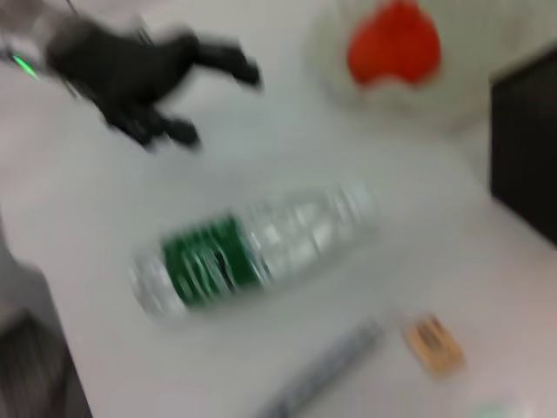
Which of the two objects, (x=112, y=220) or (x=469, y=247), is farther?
(x=112, y=220)

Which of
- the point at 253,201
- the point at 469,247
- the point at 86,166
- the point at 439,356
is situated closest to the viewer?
the point at 439,356

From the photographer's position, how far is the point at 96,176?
552mm

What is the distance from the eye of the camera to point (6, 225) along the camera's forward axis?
54.0 cm

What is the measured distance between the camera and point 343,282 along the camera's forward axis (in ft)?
1.236

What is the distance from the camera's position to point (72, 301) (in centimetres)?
44.3

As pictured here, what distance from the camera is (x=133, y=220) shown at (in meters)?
0.490

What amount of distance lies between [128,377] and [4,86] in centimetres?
55.7

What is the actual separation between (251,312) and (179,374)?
6.5cm

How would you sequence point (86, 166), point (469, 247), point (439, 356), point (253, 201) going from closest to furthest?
1. point (439, 356)
2. point (469, 247)
3. point (253, 201)
4. point (86, 166)

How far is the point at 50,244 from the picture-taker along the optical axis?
50.2cm

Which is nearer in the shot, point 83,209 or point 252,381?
point 252,381

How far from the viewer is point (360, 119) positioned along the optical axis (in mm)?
492

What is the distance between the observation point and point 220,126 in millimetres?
549

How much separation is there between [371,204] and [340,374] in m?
0.143

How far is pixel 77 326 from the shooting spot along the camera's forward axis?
16.63 inches

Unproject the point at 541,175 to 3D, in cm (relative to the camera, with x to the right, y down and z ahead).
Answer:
(15.5, -2.1, 32.0)

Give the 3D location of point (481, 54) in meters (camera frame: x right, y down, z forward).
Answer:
(0.179, -0.142, 0.483)

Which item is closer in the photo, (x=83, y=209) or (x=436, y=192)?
(x=436, y=192)

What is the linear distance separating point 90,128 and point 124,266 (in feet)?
0.763

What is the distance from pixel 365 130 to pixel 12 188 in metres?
0.386

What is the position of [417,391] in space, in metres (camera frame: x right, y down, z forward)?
(0.078, 0.107, 0.314)

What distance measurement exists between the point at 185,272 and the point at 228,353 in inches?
2.54
